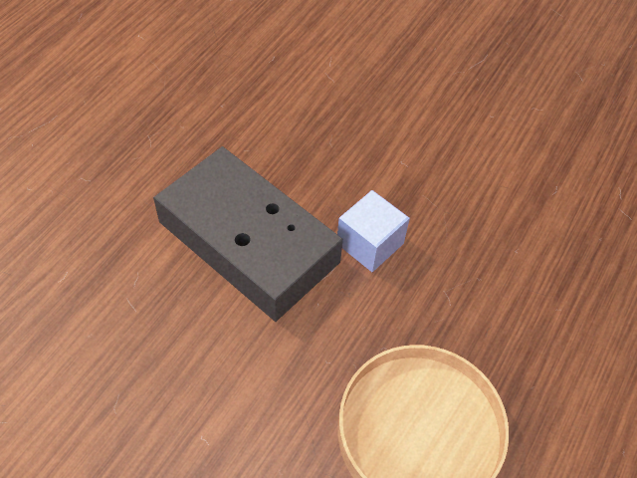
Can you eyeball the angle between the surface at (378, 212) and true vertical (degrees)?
Around 90°
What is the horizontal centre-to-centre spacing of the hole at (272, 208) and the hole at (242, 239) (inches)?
Around 0.9 inches
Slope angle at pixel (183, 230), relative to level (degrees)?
Around 89°
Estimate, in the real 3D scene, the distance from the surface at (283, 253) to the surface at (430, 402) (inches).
Around 3.8 inches
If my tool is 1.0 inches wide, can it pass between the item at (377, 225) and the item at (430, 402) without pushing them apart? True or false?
True
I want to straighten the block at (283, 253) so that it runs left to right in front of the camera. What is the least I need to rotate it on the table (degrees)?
Around 43°
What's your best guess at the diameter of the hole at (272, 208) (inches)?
Around 0.3 inches
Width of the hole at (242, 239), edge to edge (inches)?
Around 0.3 inches
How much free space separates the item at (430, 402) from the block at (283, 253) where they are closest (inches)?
Around 1.9 inches
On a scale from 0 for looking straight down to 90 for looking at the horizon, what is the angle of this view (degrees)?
Around 34°
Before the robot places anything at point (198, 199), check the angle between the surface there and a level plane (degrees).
Around 0°
